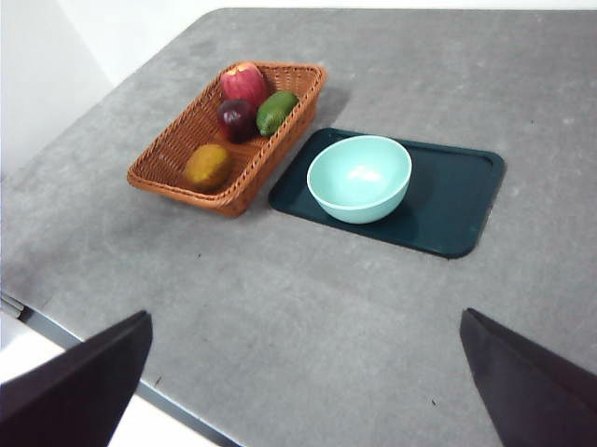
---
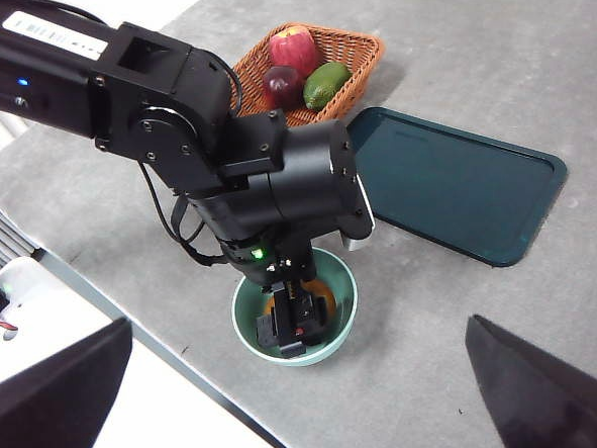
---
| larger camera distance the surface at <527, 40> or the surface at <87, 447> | surface at <527, 40> |
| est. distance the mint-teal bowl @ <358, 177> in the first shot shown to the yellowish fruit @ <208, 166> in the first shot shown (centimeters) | 19.6 |
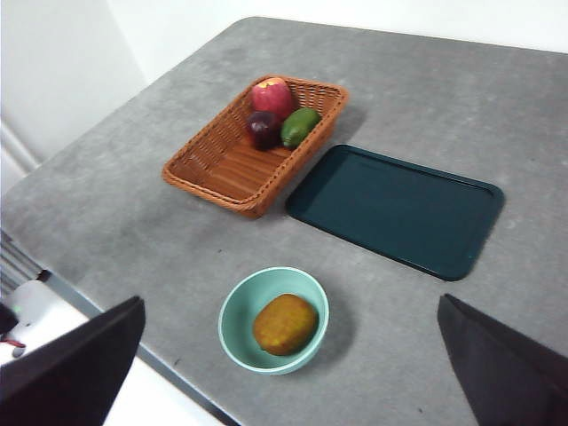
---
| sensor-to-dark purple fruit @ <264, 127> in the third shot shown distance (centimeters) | 63.6 |
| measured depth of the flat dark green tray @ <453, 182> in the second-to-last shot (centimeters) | 53.3 |
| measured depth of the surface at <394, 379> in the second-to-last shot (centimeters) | 41.8 |
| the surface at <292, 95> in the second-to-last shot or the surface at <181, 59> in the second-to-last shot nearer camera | surface at <181, 59> in the second-to-last shot |
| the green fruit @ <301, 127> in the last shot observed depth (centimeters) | 62.4 |
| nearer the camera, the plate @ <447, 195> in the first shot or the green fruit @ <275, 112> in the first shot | plate |
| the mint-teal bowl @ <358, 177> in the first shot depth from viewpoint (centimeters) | 53.4 |
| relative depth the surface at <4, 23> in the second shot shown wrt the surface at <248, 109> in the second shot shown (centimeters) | -45.9 |
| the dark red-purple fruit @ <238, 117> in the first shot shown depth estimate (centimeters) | 60.8 |
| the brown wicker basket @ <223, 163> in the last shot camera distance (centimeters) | 67.9 |
